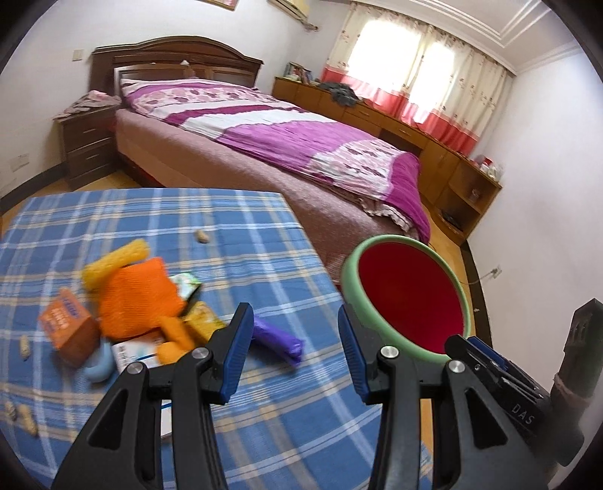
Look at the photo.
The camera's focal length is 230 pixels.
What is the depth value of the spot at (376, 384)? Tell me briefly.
67mm or so.
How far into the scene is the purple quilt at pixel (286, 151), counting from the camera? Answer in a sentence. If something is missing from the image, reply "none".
It's roughly 809mm from the lens.
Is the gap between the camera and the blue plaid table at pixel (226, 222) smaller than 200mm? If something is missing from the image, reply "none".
no
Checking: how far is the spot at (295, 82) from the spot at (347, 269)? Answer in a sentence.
It's about 3350mm.
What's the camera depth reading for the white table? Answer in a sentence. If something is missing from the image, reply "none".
none
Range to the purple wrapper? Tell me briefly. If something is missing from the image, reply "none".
197mm from the camera.
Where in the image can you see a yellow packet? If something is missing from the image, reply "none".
(205, 322)
